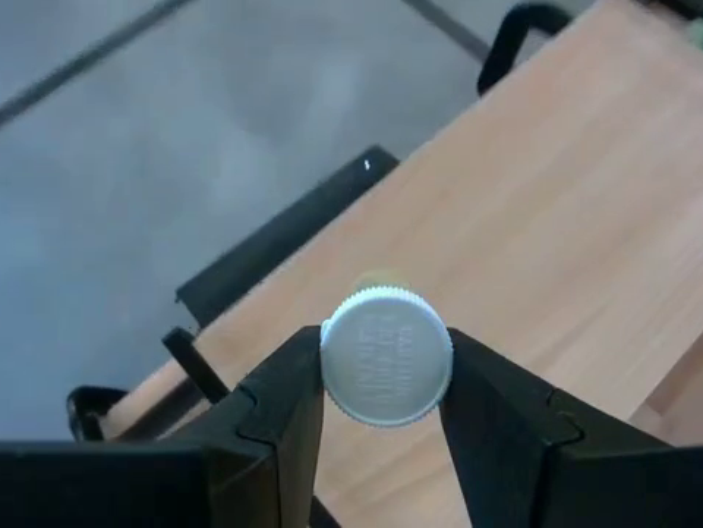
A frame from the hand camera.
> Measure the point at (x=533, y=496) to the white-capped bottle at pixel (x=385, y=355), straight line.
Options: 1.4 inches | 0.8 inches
1.4 inches
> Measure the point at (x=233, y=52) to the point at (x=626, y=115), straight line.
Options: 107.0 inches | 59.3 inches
59.3 inches
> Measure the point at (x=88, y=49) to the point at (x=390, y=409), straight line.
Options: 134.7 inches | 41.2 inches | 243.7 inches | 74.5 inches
74.5 inches
